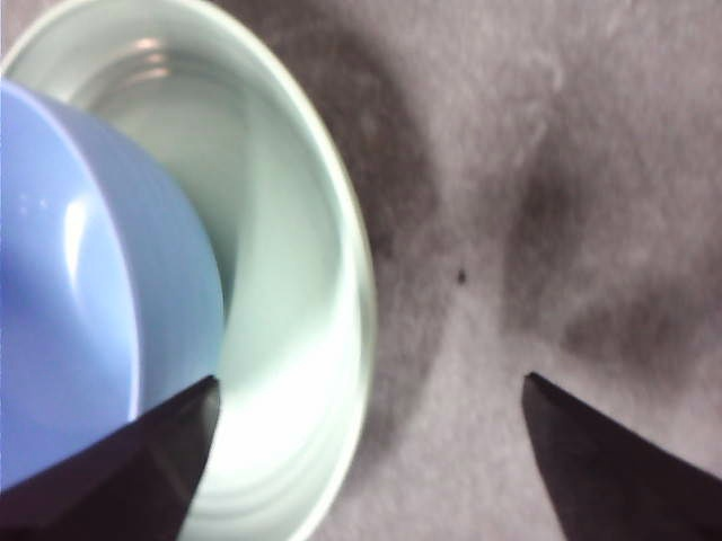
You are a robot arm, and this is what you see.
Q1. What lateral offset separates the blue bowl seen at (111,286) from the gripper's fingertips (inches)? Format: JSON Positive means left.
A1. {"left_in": 4.0}

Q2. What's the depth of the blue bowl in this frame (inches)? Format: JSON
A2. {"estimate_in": 7.8}

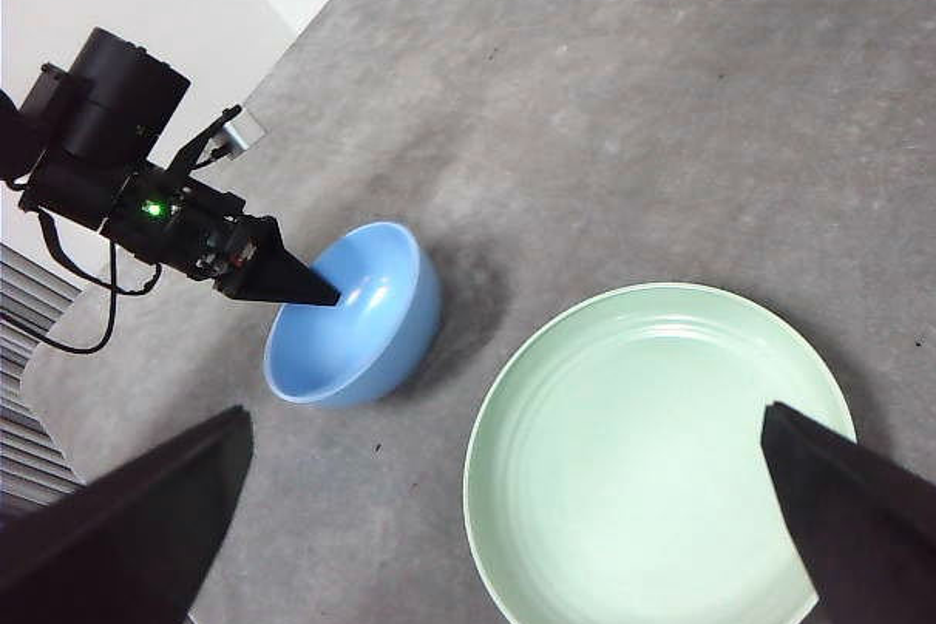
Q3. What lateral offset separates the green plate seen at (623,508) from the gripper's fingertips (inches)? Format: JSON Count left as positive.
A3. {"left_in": -2.3}

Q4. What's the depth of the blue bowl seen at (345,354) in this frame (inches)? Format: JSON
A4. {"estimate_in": 19.6}

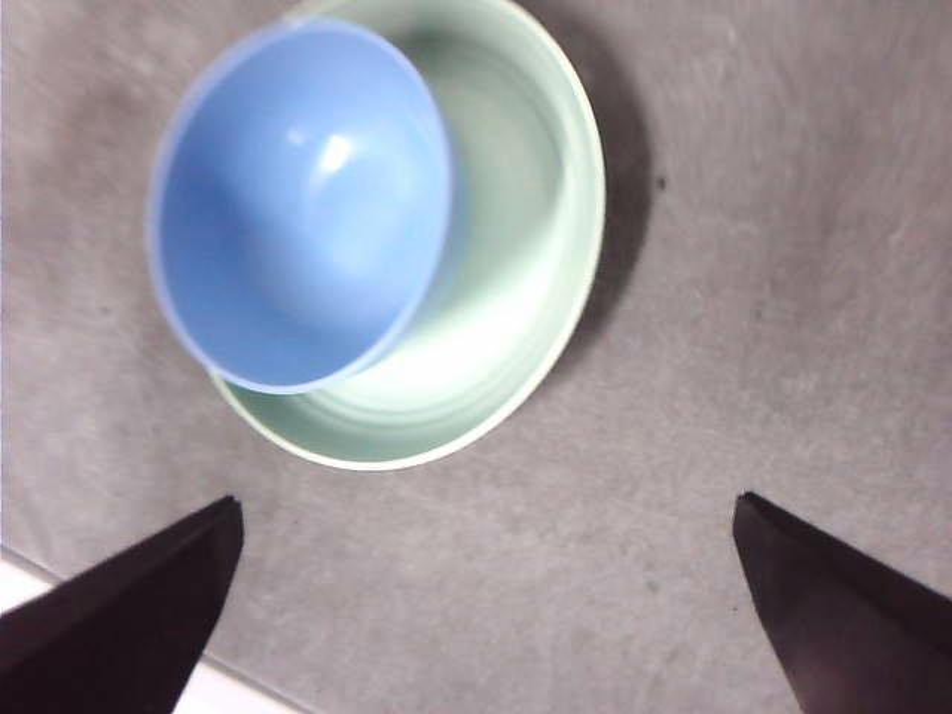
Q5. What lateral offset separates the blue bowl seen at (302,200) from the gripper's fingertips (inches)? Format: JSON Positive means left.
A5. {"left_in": 3.4}

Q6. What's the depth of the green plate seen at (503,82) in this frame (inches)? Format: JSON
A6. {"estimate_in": 11.0}

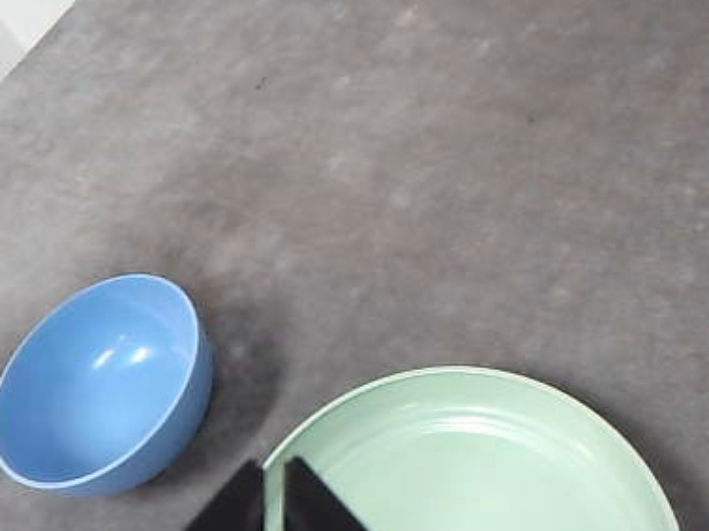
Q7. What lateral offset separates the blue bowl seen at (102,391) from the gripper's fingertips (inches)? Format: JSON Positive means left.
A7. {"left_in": 4.1}

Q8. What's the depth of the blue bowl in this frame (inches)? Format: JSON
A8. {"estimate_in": 20.6}

